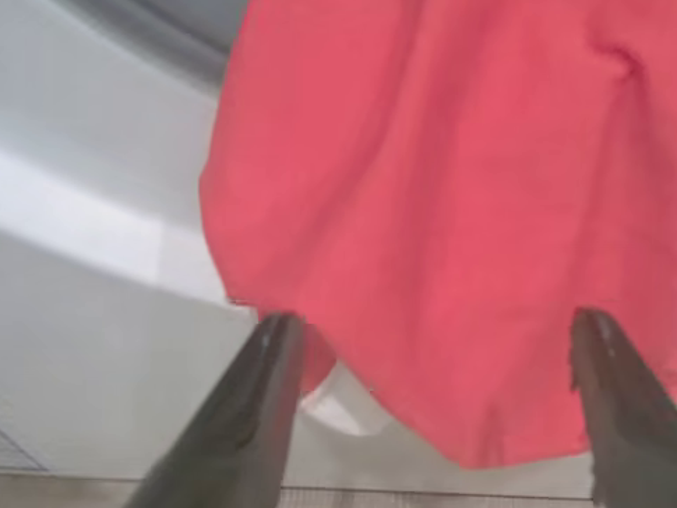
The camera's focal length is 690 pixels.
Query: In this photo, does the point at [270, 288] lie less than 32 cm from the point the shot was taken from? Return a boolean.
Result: true
